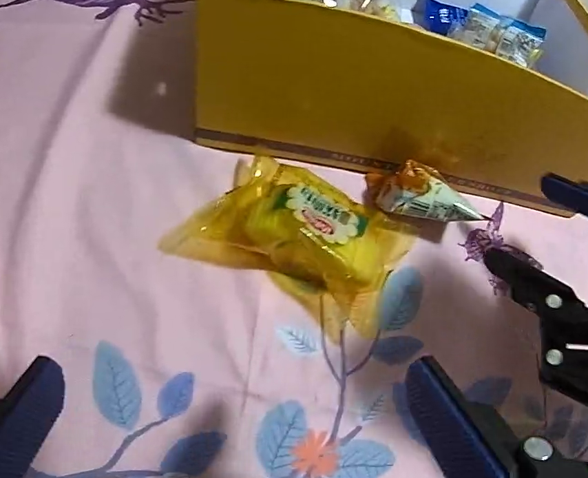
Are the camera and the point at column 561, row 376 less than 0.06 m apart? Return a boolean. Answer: false
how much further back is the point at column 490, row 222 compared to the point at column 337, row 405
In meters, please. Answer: approximately 0.08 m
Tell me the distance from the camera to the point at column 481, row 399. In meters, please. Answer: approximately 0.23 m
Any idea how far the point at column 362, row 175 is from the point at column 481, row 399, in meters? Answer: approximately 0.17 m
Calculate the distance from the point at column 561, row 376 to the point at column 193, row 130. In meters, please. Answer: approximately 0.25 m
